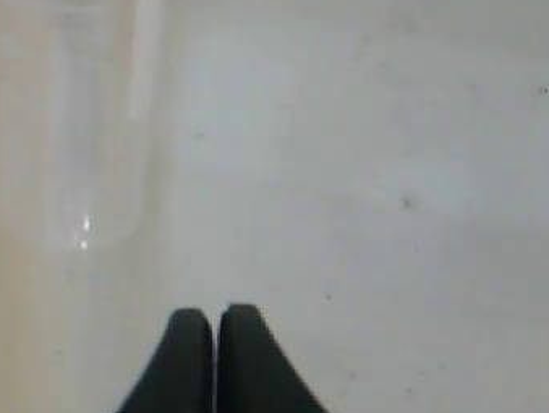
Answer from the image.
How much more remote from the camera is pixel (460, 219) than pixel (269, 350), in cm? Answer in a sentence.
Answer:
The front-to-back separation from pixel (269, 350) back to pixel (460, 219) is 4.5 cm.
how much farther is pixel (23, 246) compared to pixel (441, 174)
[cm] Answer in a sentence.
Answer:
The depth offset of pixel (23, 246) relative to pixel (441, 174) is 2.4 cm.
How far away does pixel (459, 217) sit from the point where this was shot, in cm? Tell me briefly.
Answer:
Pixel (459, 217) has a depth from the camera of 14.8 cm.
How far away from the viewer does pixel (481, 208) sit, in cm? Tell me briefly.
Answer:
Pixel (481, 208) lies at roughly 14.6 cm from the camera.
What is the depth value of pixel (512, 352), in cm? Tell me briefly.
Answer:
The picture puts pixel (512, 352) at a depth of 16.0 cm.
